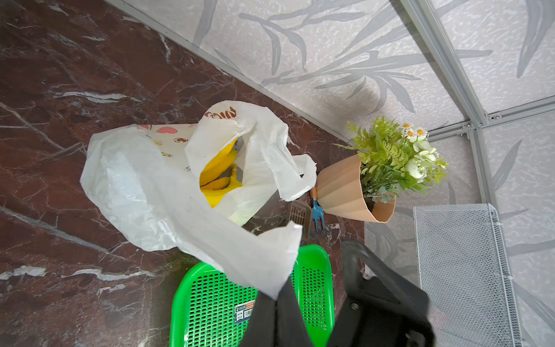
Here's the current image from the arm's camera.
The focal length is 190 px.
estimated depth of pixel (439, 21) (centimetres) = 36.8
depth to pixel (189, 17) (centimetres) = 44.5
pixel (329, 144) to the table at pixel (59, 90) depth separation (centimetres) = 42.2
estimated depth of pixel (343, 98) (centimetres) = 63.9
nearer to lens (pixel (81, 256) / pixel (401, 315)) = pixel (401, 315)
pixel (143, 70) depth (from camera) (centimetres) = 41.1
point-to-point distance pixel (81, 256)–the table at pixel (59, 90) (centimetres) = 26.6
